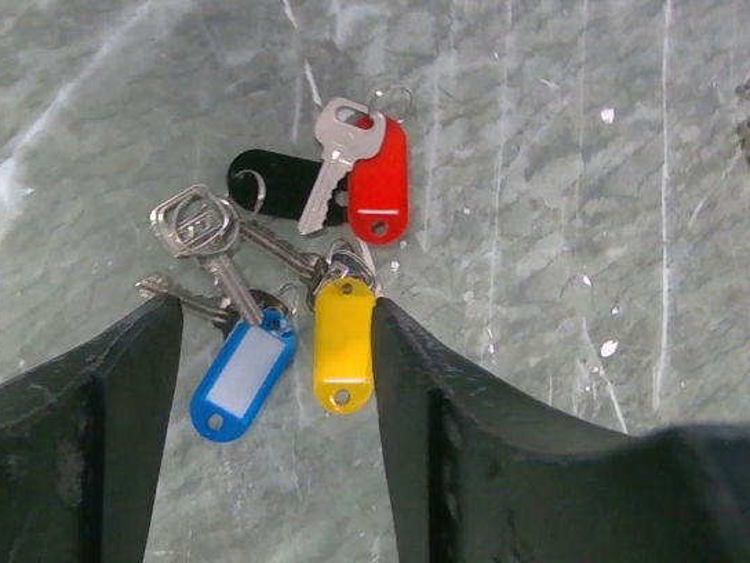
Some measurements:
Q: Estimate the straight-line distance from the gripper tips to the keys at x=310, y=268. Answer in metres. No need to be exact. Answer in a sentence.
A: The gap from the gripper tips to the keys at x=310, y=268 is around 0.07 m.
